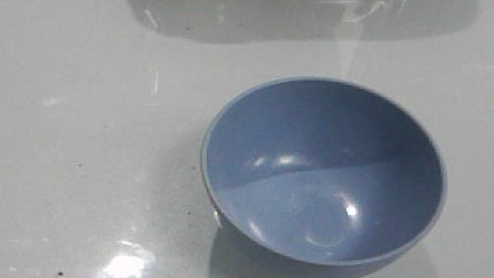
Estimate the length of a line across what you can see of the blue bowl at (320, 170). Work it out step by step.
True size ~ 13.3 cm
Edge pixels: (221, 113), (426, 231)
Size in pixels = sqrt((426 - 221)**2 + (231 - 113)**2) = 237 px
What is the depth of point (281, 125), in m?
0.424
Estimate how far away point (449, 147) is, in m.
0.452
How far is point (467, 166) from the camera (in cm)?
44.3
